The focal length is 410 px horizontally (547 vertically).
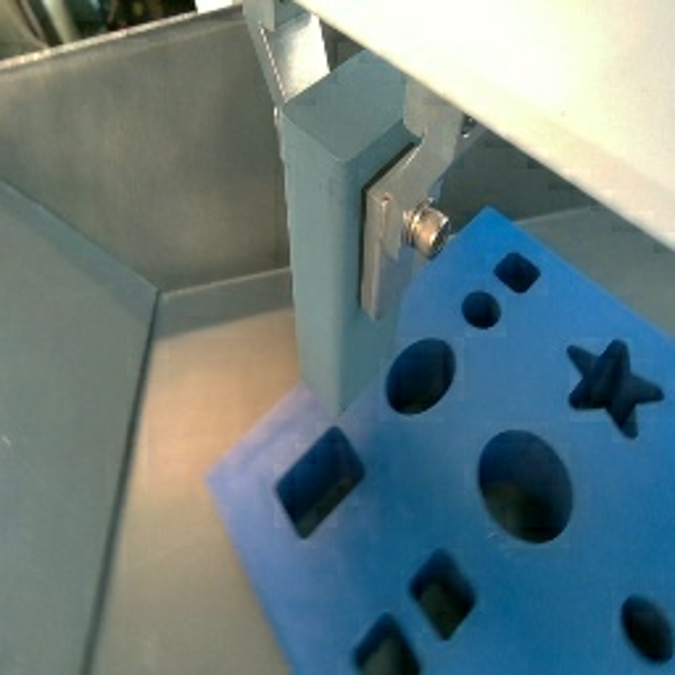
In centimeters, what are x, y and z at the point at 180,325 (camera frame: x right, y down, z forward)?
(-12.5, -0.7, 34.3)

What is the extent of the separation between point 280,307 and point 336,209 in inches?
8.78

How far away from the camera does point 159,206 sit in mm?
329

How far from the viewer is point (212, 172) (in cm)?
31.9

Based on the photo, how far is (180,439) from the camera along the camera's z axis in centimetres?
29.2

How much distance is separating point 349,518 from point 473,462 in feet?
0.212

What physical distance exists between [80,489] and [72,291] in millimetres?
117

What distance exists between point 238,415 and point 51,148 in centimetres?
20.6

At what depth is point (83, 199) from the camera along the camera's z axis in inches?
12.71

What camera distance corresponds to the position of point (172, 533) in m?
0.261

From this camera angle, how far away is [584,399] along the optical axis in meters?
0.236

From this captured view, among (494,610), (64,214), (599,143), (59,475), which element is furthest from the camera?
(64,214)

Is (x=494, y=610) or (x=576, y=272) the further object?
(x=576, y=272)

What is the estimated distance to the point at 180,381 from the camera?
316 mm

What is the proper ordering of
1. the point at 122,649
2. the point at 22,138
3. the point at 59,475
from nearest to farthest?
the point at 122,649, the point at 59,475, the point at 22,138

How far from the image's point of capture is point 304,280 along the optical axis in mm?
148

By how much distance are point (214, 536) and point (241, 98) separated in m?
0.226

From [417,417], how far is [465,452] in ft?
0.089

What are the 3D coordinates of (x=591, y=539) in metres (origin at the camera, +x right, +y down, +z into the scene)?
(0.116, 0.067, 0.180)

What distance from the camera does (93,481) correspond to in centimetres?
26.8

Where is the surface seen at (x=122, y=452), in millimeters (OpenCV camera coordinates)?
(-146, 61, 288)

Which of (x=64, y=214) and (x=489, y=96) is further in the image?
(x=64, y=214)

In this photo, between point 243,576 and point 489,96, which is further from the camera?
point 243,576
